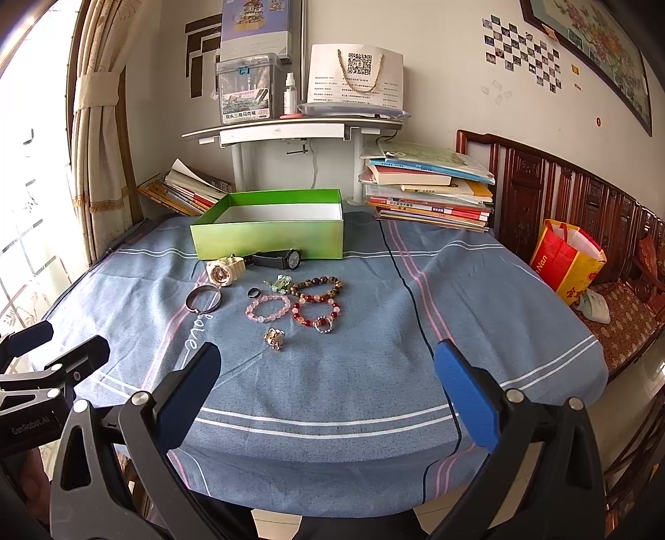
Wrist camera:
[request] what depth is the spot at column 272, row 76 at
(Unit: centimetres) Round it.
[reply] 47 centimetres
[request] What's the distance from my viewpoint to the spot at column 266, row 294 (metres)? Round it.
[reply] 0.36 metres
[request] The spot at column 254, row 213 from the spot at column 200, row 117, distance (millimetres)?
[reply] 413 millimetres
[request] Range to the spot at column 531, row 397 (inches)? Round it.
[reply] 8 inches
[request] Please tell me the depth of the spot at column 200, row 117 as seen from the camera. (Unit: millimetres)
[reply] 622 millimetres
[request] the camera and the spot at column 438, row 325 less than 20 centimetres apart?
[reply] nope
